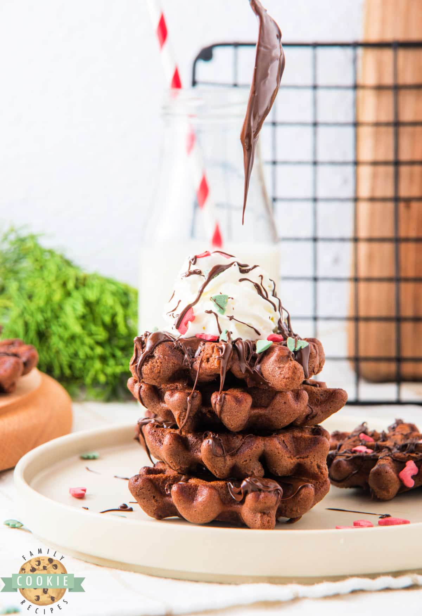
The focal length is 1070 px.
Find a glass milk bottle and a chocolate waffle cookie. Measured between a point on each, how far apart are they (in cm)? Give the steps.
Glass milk bottle: pixel (203, 196), depth ≈ 51.1 cm
Chocolate waffle cookie: pixel (238, 404), depth ≈ 35.7 cm
Difference across the image ≈ 8.7 cm
Depth difference = 51.1 - 35.7 = 15.4 cm
Straight-line distance = √(difference across the image² + depth difference²) = √(8.7² + 15.4²) = 17.7 cm
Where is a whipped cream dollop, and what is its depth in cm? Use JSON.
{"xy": [223, 300], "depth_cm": 38.2}
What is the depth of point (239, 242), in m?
0.56
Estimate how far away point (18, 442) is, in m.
0.47
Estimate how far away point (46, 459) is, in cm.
43.2
